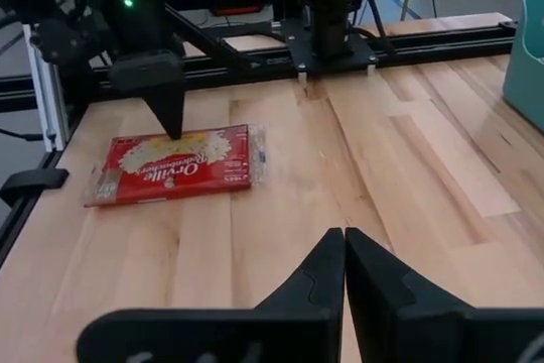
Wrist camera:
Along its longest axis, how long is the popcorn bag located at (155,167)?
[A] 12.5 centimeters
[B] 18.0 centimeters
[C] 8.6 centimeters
[B]
